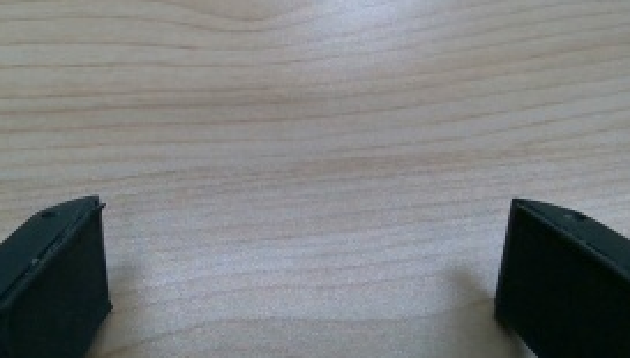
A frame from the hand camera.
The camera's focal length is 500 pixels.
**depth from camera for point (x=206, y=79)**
13.1 cm

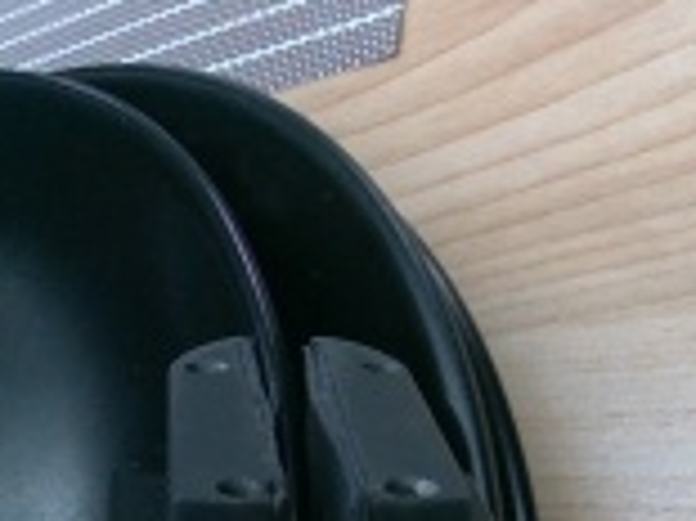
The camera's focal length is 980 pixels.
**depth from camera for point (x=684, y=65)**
17.3 cm

